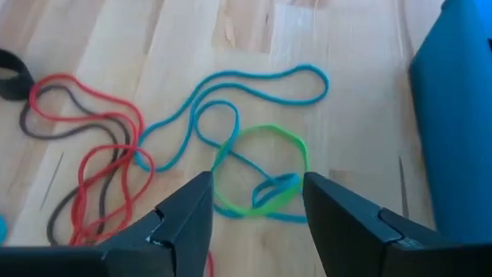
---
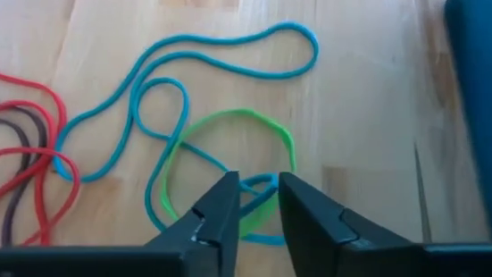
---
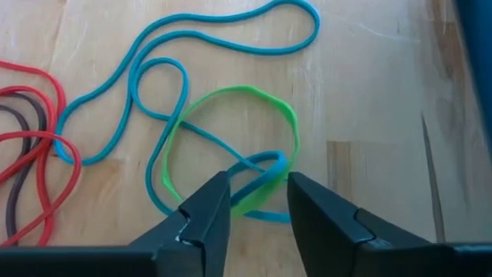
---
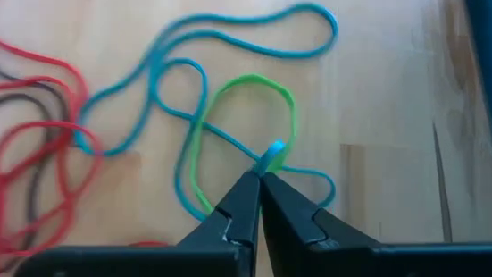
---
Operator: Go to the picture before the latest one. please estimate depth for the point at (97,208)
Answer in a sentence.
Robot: I'd say 119 mm.
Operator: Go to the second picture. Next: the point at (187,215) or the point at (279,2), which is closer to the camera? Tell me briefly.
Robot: Going with the point at (187,215).
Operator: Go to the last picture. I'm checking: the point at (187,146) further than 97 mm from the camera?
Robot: yes
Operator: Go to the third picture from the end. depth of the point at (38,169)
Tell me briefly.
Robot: 123 mm, roughly.
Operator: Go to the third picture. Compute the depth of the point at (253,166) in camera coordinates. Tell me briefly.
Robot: Looks like 123 mm.
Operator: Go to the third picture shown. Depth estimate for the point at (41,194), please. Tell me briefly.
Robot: Close to 118 mm.
